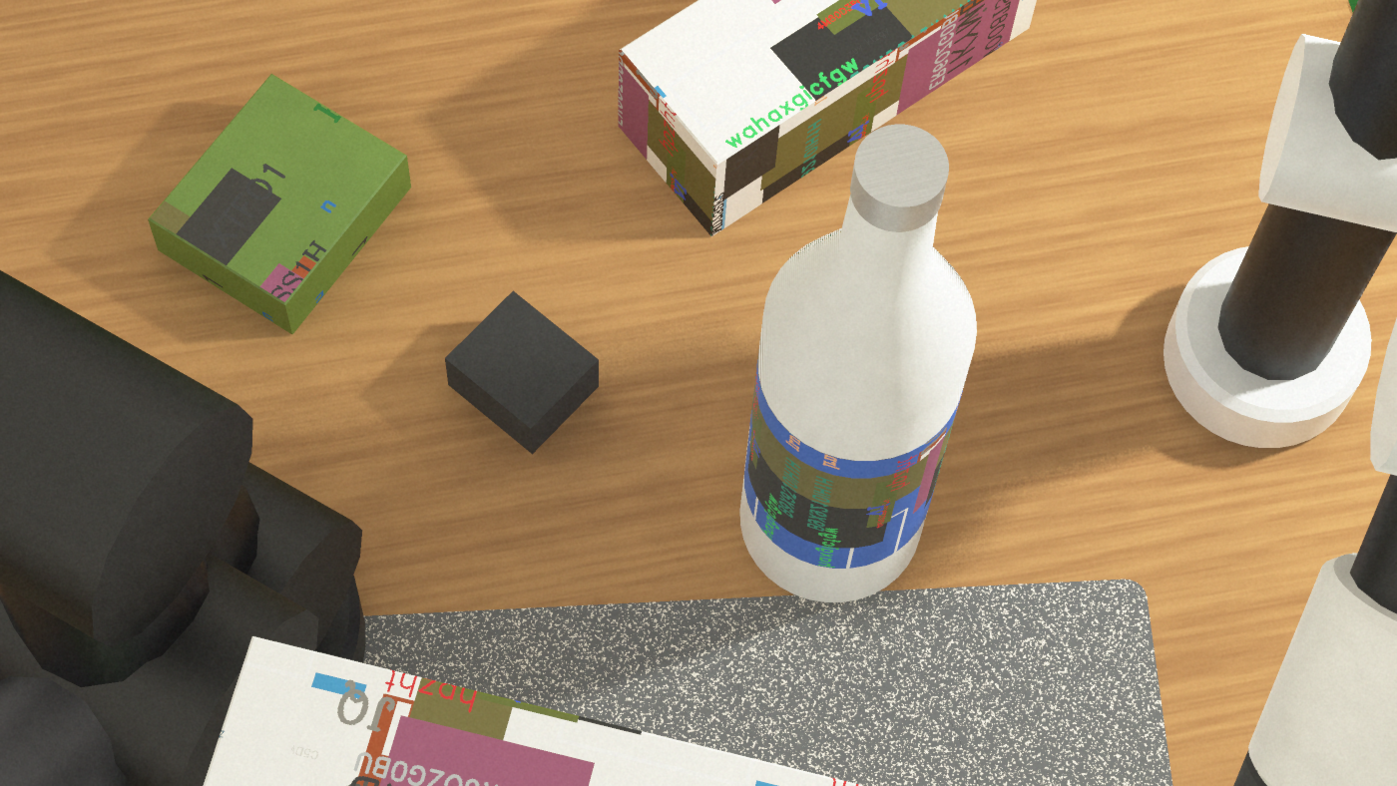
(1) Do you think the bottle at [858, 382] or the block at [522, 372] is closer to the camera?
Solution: the bottle
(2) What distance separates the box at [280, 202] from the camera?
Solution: 116.1 centimetres.
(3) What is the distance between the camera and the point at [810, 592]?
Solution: Depth: 111.8 centimetres.
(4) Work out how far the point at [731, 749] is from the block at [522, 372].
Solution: roughly 17.8 centimetres
